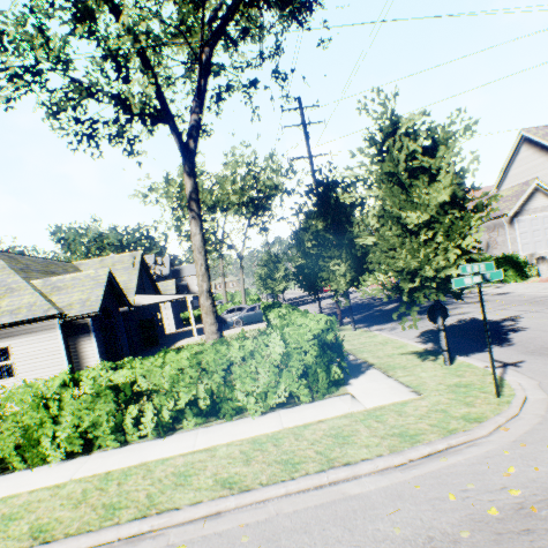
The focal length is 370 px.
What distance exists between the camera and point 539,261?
2252 cm

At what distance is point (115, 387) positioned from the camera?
26.5 feet

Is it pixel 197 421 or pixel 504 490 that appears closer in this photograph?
pixel 504 490

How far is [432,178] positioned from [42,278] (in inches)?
816

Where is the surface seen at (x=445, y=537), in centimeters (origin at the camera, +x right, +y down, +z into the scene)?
(178, 273, 357)

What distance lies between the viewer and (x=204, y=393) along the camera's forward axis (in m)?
8.06

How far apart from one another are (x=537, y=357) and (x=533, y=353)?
34cm

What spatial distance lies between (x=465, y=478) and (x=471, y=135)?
22.4ft

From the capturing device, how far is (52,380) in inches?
320

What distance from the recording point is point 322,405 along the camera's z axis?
25.9 ft

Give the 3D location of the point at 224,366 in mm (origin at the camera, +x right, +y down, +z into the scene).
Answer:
(-1081, 2063, 8097)

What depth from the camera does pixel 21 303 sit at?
1734cm

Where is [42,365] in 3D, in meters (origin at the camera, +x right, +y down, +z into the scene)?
(-10.22, 4.10, 16.63)

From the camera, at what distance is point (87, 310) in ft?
55.8

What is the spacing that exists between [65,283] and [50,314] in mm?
2738

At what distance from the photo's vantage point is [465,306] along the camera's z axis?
18.2m

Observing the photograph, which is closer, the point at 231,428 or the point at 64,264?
the point at 231,428

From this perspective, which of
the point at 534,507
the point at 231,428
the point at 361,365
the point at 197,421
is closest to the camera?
the point at 534,507

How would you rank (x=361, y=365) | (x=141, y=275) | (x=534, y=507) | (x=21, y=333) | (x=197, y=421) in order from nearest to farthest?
(x=534, y=507)
(x=197, y=421)
(x=361, y=365)
(x=21, y=333)
(x=141, y=275)

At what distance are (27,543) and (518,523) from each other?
6.08 metres

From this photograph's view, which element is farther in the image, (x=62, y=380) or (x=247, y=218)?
(x=247, y=218)

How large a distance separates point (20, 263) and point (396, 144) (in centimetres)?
2198

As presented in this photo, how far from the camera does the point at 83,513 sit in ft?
17.6
